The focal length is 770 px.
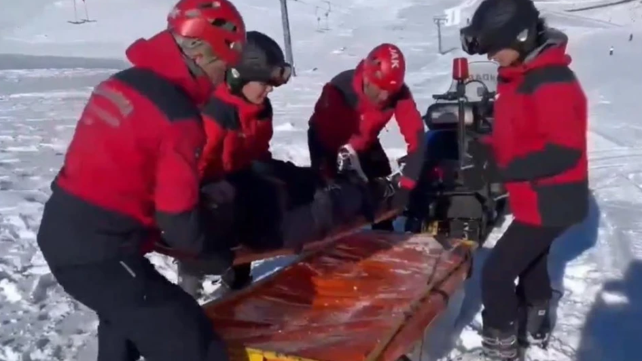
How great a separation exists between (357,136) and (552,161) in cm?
226

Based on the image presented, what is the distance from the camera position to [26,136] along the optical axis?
8.88 metres

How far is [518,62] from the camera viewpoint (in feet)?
12.2

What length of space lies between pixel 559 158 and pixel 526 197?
31 cm

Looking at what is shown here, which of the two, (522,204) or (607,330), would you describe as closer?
(522,204)

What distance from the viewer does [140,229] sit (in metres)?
2.90

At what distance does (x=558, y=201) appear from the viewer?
12.4ft

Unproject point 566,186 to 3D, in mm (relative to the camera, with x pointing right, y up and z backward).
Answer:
(1197, -32, -3760)

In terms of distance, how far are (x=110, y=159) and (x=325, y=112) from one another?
122 inches

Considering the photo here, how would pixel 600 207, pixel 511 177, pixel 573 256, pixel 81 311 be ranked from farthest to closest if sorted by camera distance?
pixel 600 207 > pixel 573 256 > pixel 81 311 > pixel 511 177

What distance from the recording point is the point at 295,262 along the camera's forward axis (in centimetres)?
437

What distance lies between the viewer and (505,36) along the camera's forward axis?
143 inches

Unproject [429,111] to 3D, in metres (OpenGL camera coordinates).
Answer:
(0.91, 0.58, -6.54)

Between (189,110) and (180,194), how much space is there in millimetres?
295

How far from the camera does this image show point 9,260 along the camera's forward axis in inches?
198

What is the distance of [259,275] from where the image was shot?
216 inches

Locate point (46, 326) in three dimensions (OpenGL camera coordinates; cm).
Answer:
(-155, -83, -434)

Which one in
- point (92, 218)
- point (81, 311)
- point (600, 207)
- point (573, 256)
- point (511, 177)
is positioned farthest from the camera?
point (600, 207)

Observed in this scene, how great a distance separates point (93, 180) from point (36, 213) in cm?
346

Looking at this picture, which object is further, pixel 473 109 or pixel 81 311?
pixel 473 109

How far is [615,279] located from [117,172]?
3.95 meters

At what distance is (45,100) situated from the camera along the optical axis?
11.9 m

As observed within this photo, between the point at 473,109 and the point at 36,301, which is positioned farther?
the point at 473,109
